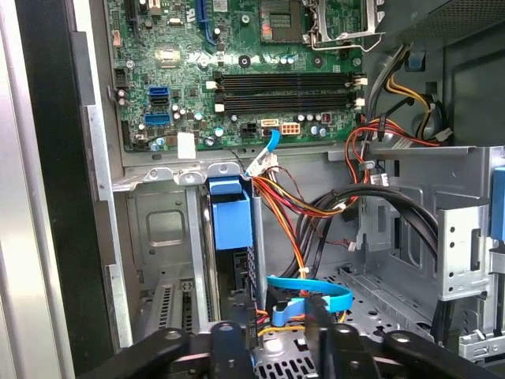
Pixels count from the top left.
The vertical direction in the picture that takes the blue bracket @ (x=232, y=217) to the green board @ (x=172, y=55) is up.
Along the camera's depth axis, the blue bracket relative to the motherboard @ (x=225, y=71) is closer.
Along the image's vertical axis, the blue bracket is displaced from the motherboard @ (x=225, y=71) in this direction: down.
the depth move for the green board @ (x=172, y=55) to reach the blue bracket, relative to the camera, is closer
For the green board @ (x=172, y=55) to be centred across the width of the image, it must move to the right.
